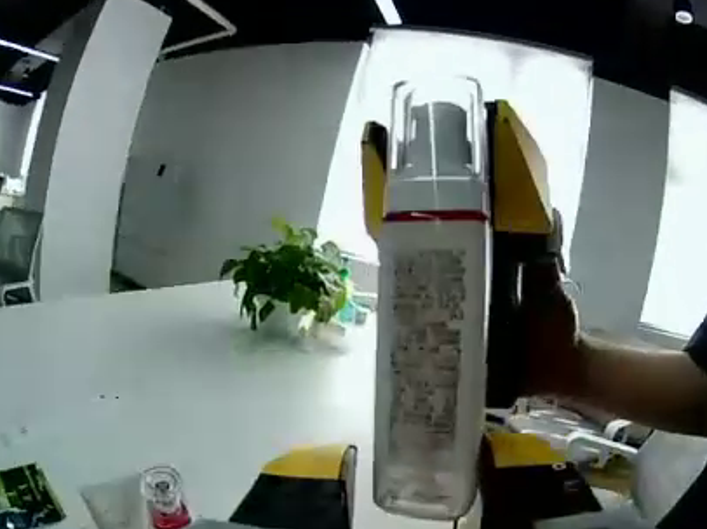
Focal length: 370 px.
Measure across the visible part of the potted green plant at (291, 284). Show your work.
Actual size ≈ 31.2 cm
Edge pixels: (259, 246), (323, 321)
Size in pixels = √((323 − 259)² + (321 − 246)²) = 99 px
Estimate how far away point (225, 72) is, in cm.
275.6
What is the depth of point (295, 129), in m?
2.65
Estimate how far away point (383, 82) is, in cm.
254.1
